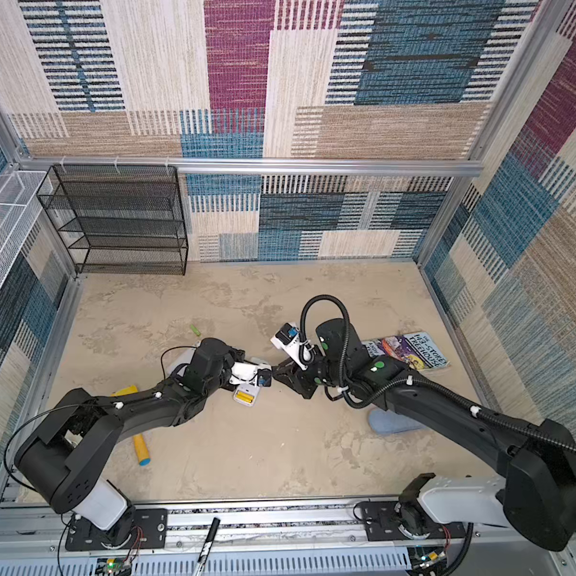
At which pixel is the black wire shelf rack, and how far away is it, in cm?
(110, 219), 113.0 cm
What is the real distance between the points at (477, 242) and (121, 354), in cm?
102.8
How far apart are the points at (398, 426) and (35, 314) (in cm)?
100.8
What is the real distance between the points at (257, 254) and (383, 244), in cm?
42.8
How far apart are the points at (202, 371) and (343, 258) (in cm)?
79.1
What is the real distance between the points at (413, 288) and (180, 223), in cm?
76.0
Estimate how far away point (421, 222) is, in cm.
116.8
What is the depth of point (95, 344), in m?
1.040
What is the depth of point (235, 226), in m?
1.167
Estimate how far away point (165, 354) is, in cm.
73.8
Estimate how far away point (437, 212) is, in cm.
113.2
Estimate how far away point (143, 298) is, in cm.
115.0
